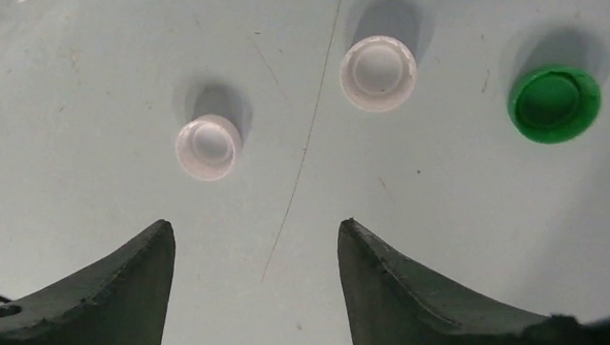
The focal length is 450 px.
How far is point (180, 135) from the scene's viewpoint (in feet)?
0.695

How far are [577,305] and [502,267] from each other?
0.131 feet

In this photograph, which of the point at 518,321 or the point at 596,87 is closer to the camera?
the point at 518,321

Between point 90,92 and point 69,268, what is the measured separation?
0.405ft

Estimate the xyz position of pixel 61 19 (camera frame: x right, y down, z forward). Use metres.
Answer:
(-0.123, -0.078, 0.212)

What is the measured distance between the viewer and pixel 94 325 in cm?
7.6

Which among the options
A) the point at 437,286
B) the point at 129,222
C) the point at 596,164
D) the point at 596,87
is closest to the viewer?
the point at 437,286

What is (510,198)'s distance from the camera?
8.35 inches

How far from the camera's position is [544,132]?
19.1 cm

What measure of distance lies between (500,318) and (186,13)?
184 mm

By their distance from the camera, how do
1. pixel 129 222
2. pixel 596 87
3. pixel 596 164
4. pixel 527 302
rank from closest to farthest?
pixel 596 87
pixel 596 164
pixel 527 302
pixel 129 222

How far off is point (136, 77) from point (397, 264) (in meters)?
0.171

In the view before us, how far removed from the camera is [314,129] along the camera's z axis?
0.214 metres

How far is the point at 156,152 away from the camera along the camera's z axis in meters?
0.232

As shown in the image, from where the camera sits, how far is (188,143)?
219mm

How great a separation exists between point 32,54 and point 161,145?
0.085 metres

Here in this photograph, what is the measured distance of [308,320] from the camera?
0.846ft

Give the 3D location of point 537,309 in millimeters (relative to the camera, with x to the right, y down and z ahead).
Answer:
(114, 68, 231)

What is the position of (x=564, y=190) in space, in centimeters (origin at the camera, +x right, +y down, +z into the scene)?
(11.3, 0.8, 20.7)

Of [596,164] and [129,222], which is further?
[129,222]

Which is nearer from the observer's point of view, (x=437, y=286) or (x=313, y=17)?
(x=437, y=286)

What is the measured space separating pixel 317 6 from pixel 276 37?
0.022 m

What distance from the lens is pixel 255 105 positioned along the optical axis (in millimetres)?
214
